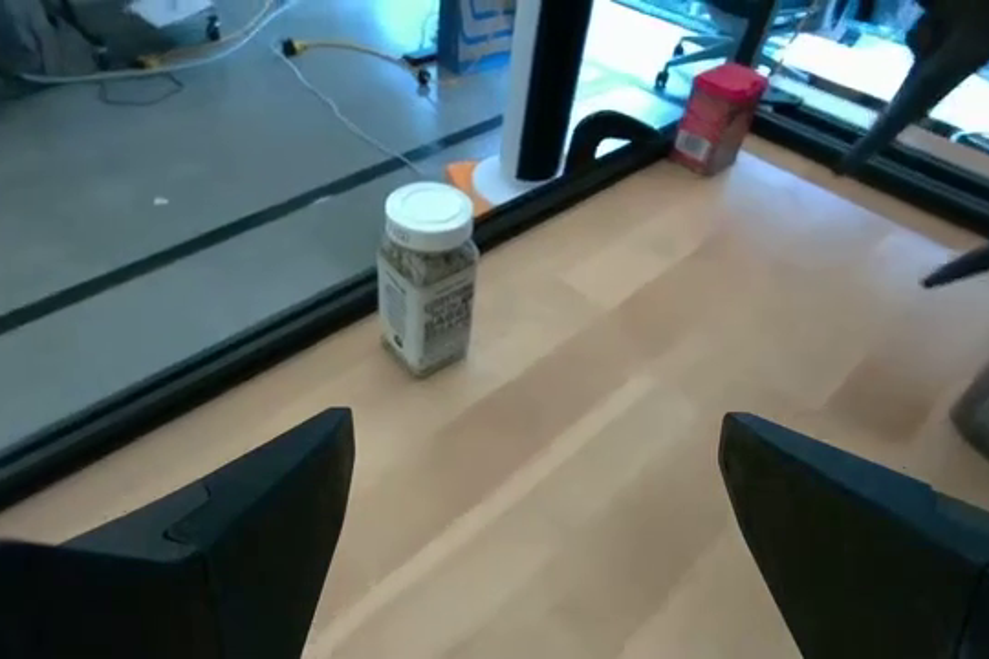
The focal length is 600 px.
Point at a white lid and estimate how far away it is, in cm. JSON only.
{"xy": [429, 207], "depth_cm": 29.9}
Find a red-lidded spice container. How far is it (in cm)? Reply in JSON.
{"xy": [729, 88], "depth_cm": 49.8}
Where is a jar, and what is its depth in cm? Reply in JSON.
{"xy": [429, 255], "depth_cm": 30.0}
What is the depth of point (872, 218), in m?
0.523
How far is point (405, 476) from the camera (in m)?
0.313
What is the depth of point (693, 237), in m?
0.484
